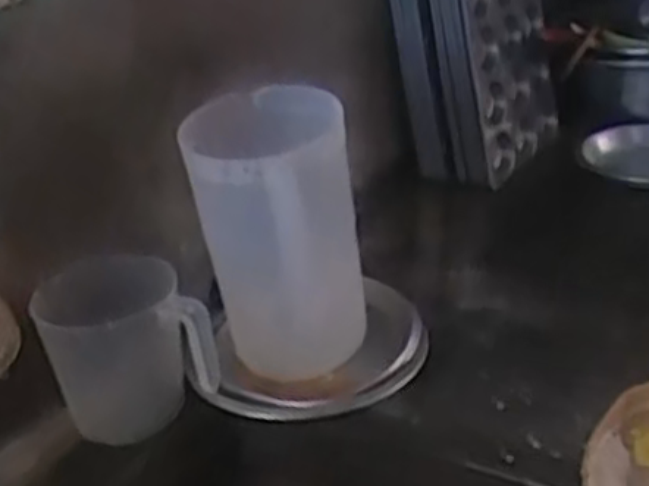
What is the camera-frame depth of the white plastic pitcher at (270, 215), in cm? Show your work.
Opposite edges: (255, 88), (296, 381)
True size across the line of sight ≈ 28.3 cm
Size in the image = √((296 − 255)² + (381 − 88)²) = 296 px
Focal length ≈ 960 px
Depth = focal length × true size ÷ size in the image = 960 × 28.3 ÷ 296 = 91.8 cm
